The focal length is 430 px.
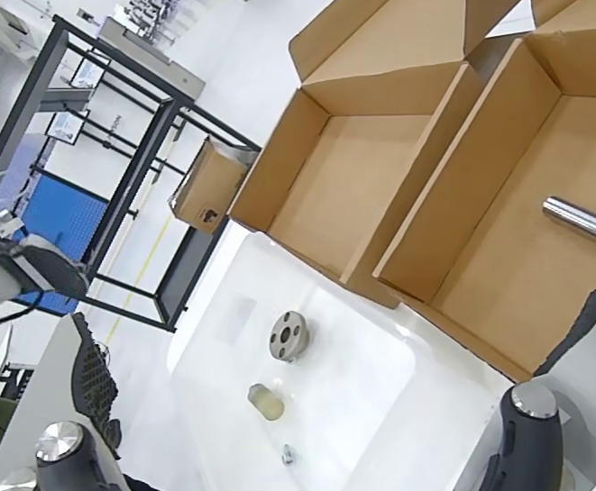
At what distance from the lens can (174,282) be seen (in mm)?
1576

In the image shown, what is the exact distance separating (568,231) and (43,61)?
1.58 m

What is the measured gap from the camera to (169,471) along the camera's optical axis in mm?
1976

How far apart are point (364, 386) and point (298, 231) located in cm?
25.1

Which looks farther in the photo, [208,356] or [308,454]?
[208,356]

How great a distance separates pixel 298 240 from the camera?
22.18 inches

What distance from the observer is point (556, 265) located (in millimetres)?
279

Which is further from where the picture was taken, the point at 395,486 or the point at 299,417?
the point at 299,417

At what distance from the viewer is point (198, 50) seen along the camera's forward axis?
456.2 centimetres

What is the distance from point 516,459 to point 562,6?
33.8 centimetres

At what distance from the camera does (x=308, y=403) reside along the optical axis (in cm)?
43.1

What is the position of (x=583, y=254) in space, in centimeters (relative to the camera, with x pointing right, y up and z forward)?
(18.6, -0.5, 26.6)

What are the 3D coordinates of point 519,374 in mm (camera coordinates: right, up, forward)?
(137, -81, 255)

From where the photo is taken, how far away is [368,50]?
52.6cm

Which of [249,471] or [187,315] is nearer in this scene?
[249,471]

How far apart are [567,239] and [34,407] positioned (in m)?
0.31

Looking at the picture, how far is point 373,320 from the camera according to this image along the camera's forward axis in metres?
0.41
